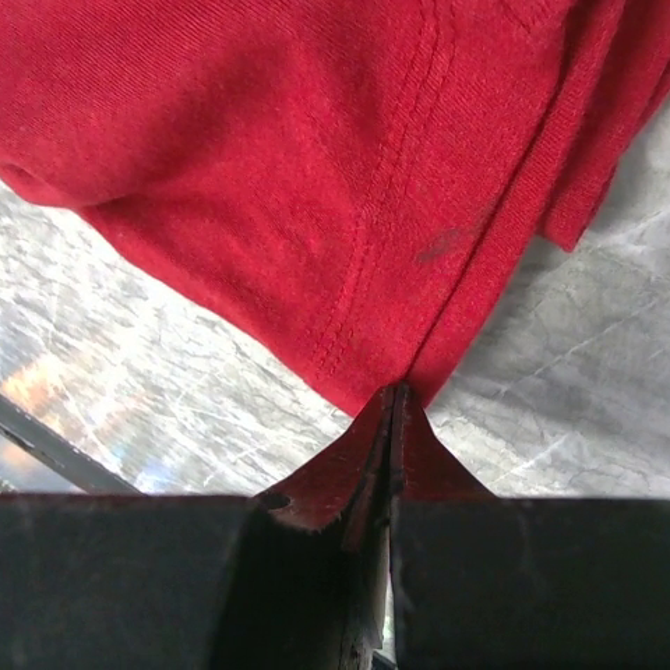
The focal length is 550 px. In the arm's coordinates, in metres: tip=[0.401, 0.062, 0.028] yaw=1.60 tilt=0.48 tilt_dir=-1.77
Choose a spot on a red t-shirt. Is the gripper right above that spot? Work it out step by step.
Red t-shirt: pixel (338, 170)
Spot straight below the gripper: (418, 368)
Offset right in the image: about -0.010 m
Offset up in the image: about 0.065 m
Image right, in the arm's axes = (cos(yaw), sin(yaw)) = (cos(1.60), sin(1.60)) = (-0.029, 1.000)
Image up, in the arm's axes = (-sin(yaw), cos(yaw)) = (-1.000, -0.029)
Move = offset right * image right + offset up * image up = -0.010 * (-0.029, 1.000) + 0.065 * (-1.000, -0.029) = (-0.065, -0.012) m
Goal = tip + move = (0.401, 0.062) + (-0.065, -0.012) = (0.336, 0.050) m
Distance to move = sqrt((-0.065)^2 + (-0.012)^2) = 0.066 m
Lined up (within 0.02 m)? 0.066 >= 0.02, so no
